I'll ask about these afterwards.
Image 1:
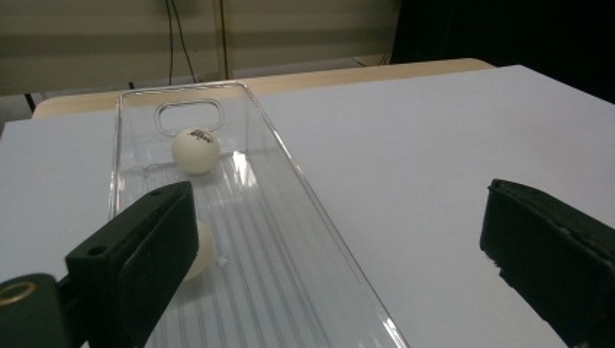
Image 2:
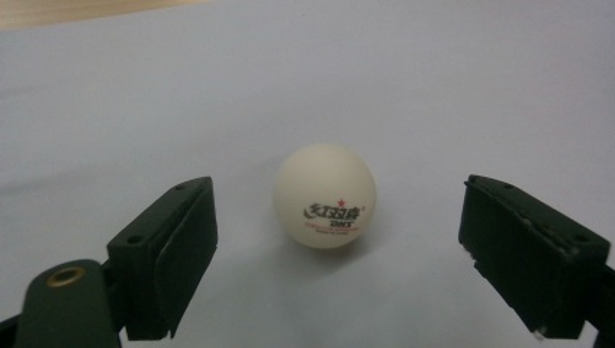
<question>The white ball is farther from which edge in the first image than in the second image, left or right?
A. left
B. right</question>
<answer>B.</answer>
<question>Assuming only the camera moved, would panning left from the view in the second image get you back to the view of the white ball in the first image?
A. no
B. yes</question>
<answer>A.</answer>
